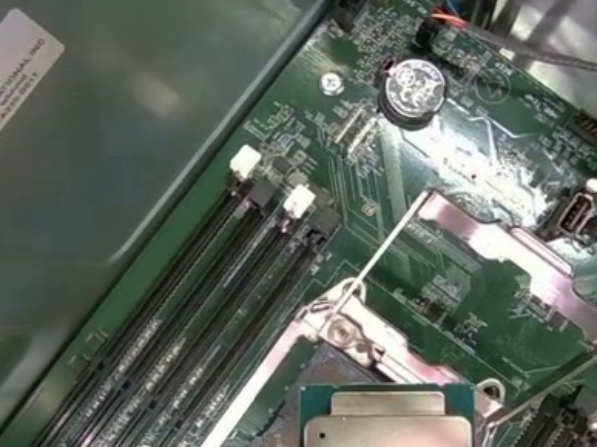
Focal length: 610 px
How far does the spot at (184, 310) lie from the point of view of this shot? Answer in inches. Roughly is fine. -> 8 in
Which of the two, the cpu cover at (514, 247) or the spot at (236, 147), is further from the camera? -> the spot at (236, 147)
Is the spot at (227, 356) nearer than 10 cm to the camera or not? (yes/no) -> no
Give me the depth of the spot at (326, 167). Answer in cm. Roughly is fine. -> 20 cm
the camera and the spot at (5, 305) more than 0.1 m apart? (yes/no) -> yes
